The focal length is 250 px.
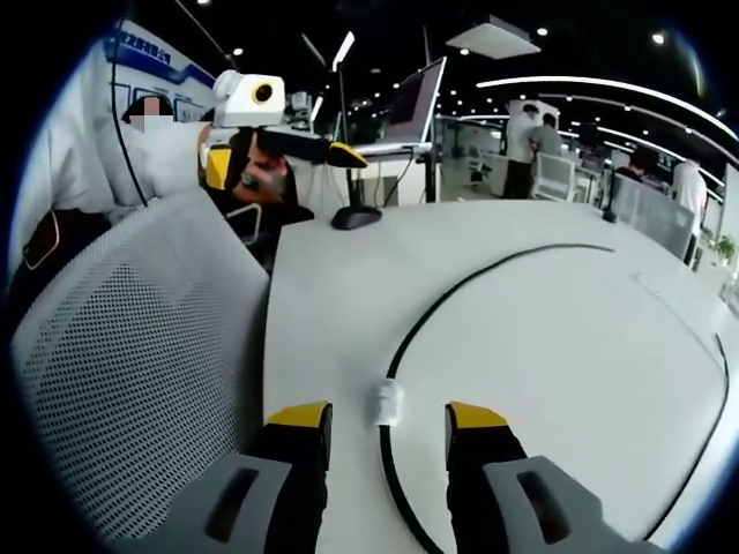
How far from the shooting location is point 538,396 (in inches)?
5.61

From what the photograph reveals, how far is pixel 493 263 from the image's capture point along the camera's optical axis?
0.303 meters

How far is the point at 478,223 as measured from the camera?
1.470ft

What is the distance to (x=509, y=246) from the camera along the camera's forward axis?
357 millimetres

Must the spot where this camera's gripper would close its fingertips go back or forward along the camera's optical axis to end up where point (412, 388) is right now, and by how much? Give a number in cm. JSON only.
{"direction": "forward", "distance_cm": 3.9}

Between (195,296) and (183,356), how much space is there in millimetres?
66

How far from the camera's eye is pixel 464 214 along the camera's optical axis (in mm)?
498

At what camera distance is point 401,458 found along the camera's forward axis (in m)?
0.120

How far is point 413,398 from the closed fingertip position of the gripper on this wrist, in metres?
0.040

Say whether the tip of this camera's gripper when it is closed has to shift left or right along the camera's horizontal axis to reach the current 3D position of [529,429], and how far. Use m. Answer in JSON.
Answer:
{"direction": "right", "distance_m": 0.097}

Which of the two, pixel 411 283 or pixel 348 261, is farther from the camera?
pixel 348 261

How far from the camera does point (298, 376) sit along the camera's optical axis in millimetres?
175

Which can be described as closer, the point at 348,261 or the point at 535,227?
the point at 348,261

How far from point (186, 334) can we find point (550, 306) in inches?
14.13

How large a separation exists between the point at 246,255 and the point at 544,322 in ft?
1.185

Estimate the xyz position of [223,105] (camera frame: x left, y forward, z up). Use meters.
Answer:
(0.161, 0.158, 0.188)

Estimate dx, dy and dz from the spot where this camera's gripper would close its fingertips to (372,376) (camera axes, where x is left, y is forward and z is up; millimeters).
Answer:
(10, 50, -5)

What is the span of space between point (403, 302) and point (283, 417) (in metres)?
0.180

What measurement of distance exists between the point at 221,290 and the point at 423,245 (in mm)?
282

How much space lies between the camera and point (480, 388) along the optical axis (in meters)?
0.158

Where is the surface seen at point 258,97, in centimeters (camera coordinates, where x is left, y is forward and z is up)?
(12.9, 17.5, 20.1)

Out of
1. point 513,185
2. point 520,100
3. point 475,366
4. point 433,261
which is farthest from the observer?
point 520,100

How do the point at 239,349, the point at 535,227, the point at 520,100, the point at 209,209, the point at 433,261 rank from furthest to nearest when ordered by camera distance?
the point at 520,100, the point at 535,227, the point at 433,261, the point at 209,209, the point at 239,349

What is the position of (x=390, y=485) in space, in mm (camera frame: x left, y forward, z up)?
(-6, 103, -110)

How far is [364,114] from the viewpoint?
4.073 m

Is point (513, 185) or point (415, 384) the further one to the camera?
point (513, 185)

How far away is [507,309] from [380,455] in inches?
7.34
